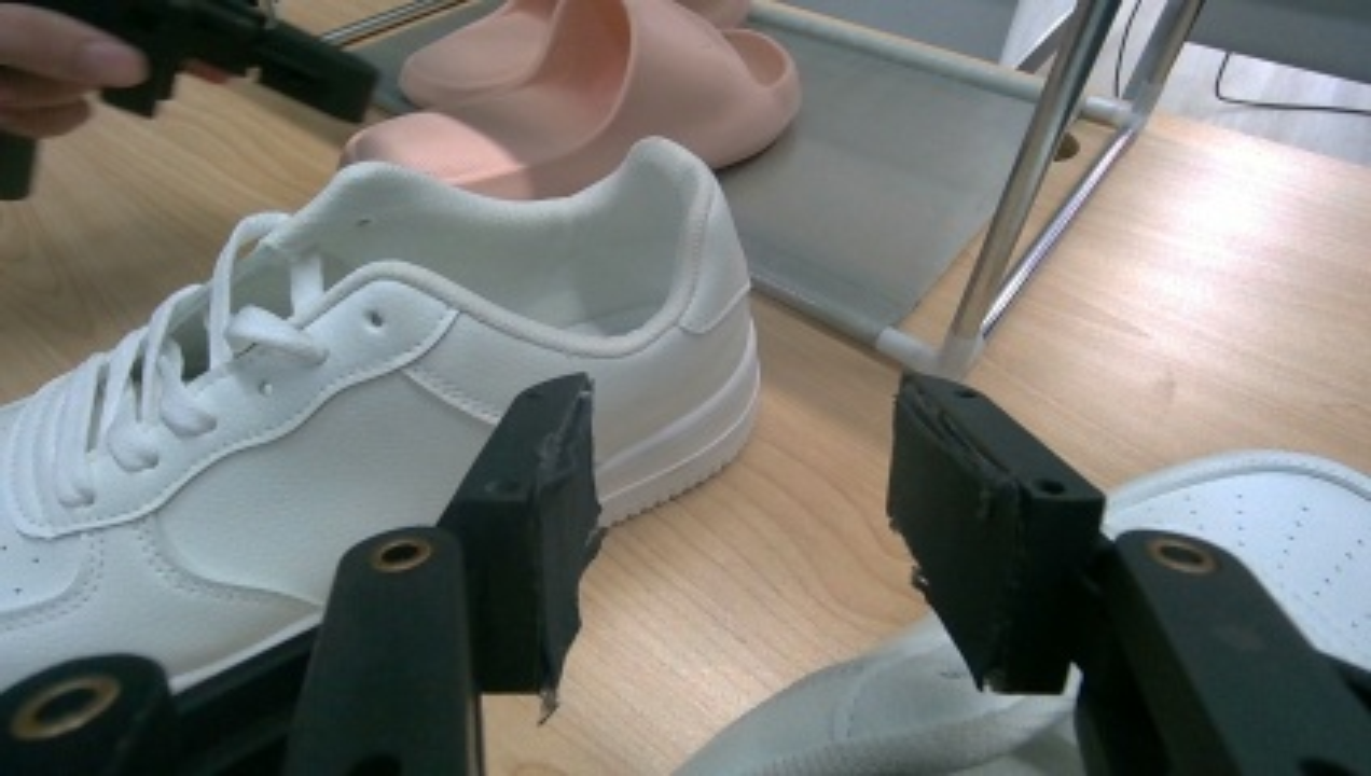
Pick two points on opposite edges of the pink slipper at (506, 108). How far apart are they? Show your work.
Actual span ≈ 23.0 cm
Edges: (353, 136), (785, 58)
Span in the image = √((785 − 353)² + (136 − 58)²) = 439 px
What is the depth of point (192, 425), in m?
0.164
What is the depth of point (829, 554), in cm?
22.8
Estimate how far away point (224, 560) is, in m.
0.168
